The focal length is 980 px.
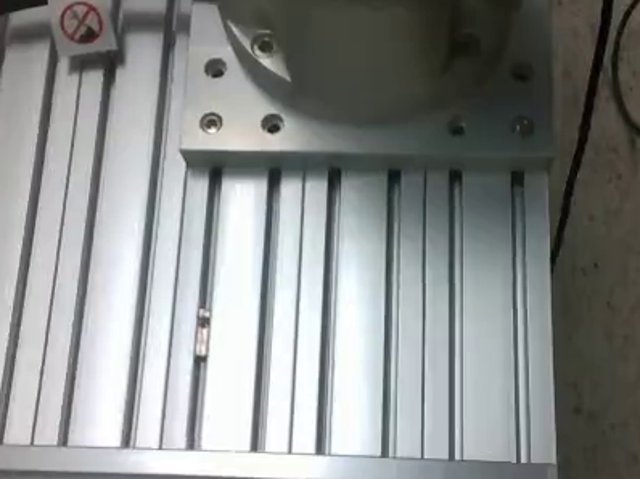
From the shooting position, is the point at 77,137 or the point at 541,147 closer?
the point at 541,147

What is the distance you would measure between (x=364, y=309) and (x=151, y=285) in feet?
0.342

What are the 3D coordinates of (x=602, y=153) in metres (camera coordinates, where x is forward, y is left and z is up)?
(1.350, -0.387, 0.118)

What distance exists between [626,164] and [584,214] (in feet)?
0.308

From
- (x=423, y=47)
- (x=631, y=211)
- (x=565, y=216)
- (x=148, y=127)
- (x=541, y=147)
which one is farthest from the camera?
(x=631, y=211)

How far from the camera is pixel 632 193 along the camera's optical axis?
4.357ft

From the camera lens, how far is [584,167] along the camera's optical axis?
1.345 metres

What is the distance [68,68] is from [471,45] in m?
0.214

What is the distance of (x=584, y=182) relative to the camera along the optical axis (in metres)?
1.338

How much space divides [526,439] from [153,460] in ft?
0.555

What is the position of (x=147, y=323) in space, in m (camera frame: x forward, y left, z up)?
(0.473, 0.083, -0.041)

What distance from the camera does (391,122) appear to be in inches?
18.65

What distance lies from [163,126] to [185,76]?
0.109 feet

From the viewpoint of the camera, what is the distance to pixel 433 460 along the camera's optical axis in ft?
1.436

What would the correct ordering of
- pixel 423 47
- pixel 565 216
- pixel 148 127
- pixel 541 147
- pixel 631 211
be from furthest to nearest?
pixel 631 211 > pixel 565 216 > pixel 148 127 > pixel 541 147 > pixel 423 47

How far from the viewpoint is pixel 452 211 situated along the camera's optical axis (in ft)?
1.584

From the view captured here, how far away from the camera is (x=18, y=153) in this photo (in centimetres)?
50.8

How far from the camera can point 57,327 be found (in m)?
0.475

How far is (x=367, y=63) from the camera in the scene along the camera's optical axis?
433 millimetres

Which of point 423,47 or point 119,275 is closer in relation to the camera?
point 423,47

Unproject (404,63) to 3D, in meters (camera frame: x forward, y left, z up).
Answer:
(0.435, -0.037, 0.078)

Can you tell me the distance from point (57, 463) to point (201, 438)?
6.6cm

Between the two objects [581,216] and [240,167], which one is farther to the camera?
[581,216]
